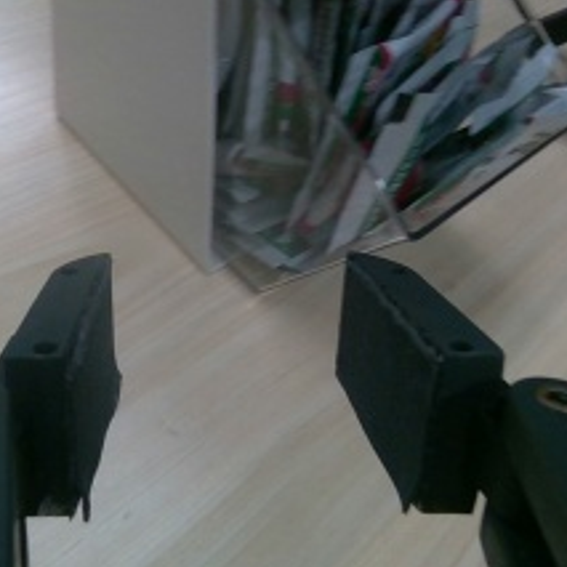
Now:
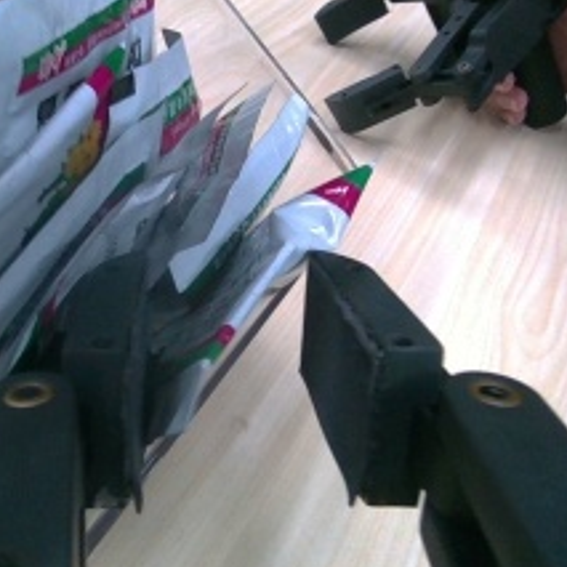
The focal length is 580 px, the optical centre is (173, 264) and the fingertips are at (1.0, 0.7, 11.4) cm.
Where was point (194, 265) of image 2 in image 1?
[488, 116]
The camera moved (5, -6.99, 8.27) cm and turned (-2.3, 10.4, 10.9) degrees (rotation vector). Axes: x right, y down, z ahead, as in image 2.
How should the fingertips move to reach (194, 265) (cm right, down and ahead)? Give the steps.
In image 1: (488, 116)
Lens distortion: small
Corrected for the turn = (488, 116) rotated by (2.3, -10.4, -10.9) degrees = (333, 58)
Disparity in y = 58 - 265 = -207 px
Pixels from centre = 58 - 264 = -206 px
Depth = (focal length * move down - pixels from centre * move ahead) / disparity = (580 * (-6.99) - (-206) * 8.27) / (-207) = (-4054.2 - (-1703.62)) / (-207) = -2350.58 / (-207) = 11.4 cm
Right of the camera = (x - centre x) * depth / focal length = (194 - 173) * 11.4 / 580 = 0.4 cm
Down from the camera = (y - centre y) * depth / focal length = (265 - 264) * 11.4 / 580 = 0.0 cm
Offset = (right, down, depth) - fingertips = (0.4, 0.0, 11.4) - (1.0, 0.7, 11.4) = (-0.6, -0.7, 0.0) cm
Would closing now pinch that exact spot? yes
